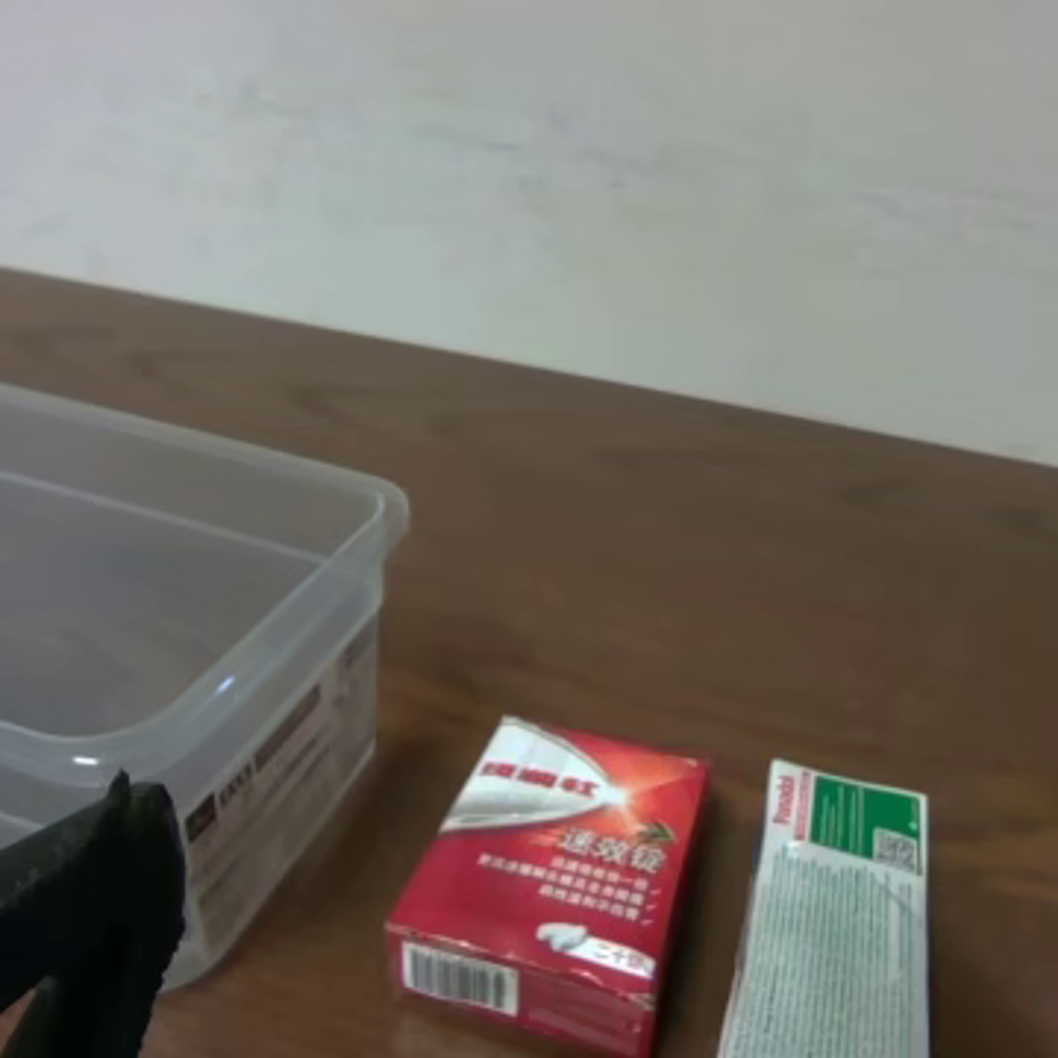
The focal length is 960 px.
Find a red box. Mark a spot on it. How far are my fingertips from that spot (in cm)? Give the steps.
Where the fingertips would meet: pixel (647, 875), depth: about 9.5 cm
Red box: pixel (536, 906), depth: about 24.6 cm
Forward = object depth - fingertip depth = 24.6 - 9.5 = 15.1 cm
Right of the fingertips: about -2.9 cm
Down from the fingertips: about 6.4 cm
Total distance = sqrt(forward^2 + right^2 + down^2) = sqrt(15.1^2 + (-2.9)^2 + 6.4^2) = 16.7 cm
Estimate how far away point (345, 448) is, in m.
0.515
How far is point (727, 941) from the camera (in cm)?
28.2
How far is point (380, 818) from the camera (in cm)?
30.7
